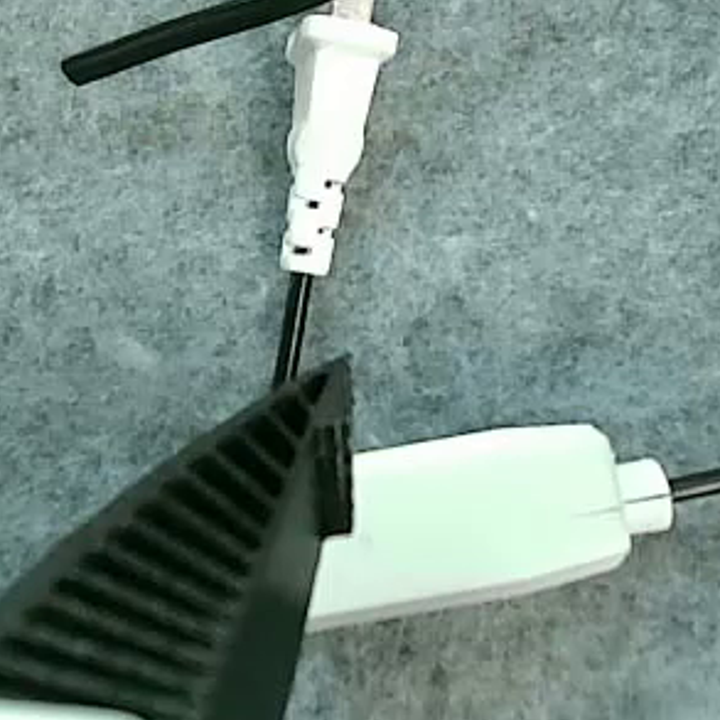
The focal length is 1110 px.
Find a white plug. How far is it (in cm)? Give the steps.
Location: (497, 512)
Edges: (468, 436), (495, 598)
Apparent size = sqrt((495 - 468)**2 + (598 - 436)**2) = 164 px
Actual size ~ 2.0 cm
Distance = focal length * actual size / apparent size = 1110 * 2.0 / 164 = 13.5 cm
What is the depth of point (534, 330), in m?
0.171
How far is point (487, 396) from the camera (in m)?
0.170
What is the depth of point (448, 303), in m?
0.174
